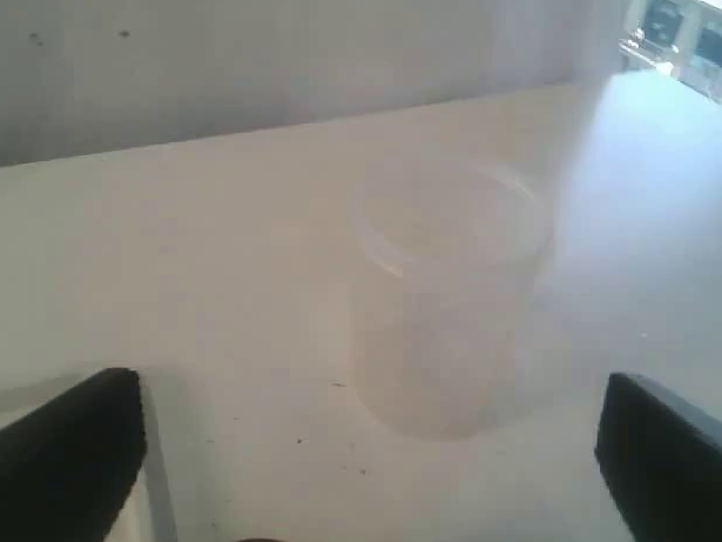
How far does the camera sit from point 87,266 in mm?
435

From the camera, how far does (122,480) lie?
111 mm

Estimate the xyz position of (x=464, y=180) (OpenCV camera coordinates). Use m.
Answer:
(0.062, -0.054, 0.344)

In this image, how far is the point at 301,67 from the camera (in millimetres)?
603

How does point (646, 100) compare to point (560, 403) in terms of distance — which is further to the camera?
point (646, 100)

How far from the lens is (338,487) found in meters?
0.318

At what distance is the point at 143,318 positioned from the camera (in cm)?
39.9

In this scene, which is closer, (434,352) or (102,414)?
(102,414)

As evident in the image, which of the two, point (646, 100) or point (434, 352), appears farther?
point (646, 100)

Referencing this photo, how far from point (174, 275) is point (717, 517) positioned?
1.309ft

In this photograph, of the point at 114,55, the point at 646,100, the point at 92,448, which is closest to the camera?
the point at 92,448

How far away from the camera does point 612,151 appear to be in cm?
63.4

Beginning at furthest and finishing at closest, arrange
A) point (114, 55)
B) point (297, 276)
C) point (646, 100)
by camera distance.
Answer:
point (646, 100) > point (114, 55) > point (297, 276)

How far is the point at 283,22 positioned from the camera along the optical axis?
0.566 metres

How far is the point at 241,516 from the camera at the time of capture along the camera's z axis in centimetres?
30.1

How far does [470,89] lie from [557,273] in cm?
32.1

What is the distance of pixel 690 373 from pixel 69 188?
51.0 cm

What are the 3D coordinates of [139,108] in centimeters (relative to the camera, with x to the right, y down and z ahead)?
(-22.1, -16.2, 57.4)

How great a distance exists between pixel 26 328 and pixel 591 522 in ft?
1.188

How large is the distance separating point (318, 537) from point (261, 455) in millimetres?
56

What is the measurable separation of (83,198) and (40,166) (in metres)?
0.071

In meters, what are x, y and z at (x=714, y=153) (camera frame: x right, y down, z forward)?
(0.392, -0.131, 0.641)

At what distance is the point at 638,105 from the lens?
72.5cm
